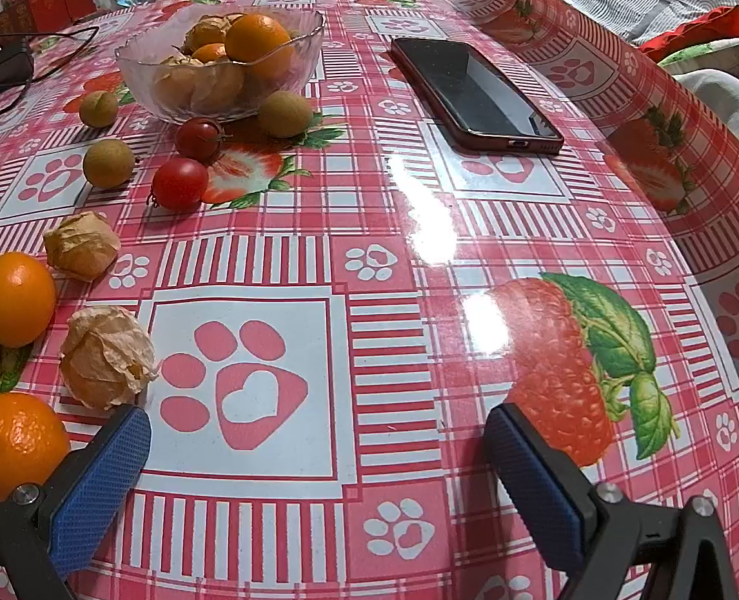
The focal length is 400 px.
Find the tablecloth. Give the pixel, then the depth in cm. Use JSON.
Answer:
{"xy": [390, 256], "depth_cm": 15.0}

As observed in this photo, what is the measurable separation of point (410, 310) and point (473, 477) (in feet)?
0.20

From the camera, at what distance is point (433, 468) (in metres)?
0.11

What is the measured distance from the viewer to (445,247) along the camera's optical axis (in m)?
0.16

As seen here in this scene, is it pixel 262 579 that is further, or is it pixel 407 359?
pixel 407 359

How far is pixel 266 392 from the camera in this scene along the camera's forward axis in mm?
114

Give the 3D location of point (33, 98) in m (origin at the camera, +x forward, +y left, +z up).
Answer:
(0.227, 0.297, 0.188)

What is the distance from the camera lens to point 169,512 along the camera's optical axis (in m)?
0.09

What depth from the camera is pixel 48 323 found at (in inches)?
4.34

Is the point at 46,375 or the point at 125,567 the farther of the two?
the point at 46,375

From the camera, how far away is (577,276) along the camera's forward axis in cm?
15.6

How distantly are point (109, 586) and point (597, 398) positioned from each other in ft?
0.55

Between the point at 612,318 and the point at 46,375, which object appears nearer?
the point at 46,375

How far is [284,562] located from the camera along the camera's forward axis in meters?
0.09

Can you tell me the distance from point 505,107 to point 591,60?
0.14 m

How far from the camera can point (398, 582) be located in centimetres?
8.7

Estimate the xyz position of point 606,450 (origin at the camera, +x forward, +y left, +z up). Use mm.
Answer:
(113, -84, -51)

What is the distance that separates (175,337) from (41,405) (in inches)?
2.02
